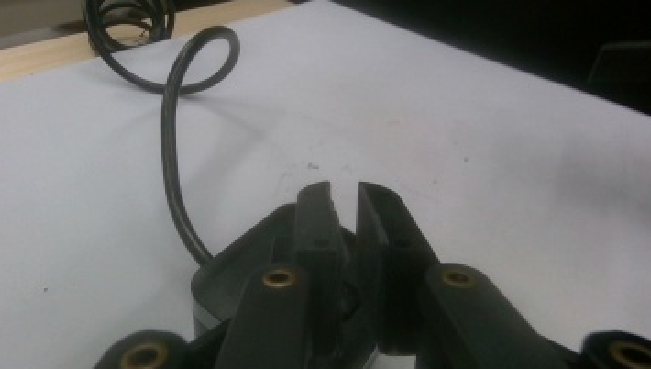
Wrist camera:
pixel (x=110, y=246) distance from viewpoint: 19.5 centimeters
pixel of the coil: (x=121, y=2)
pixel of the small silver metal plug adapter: Not in this picture
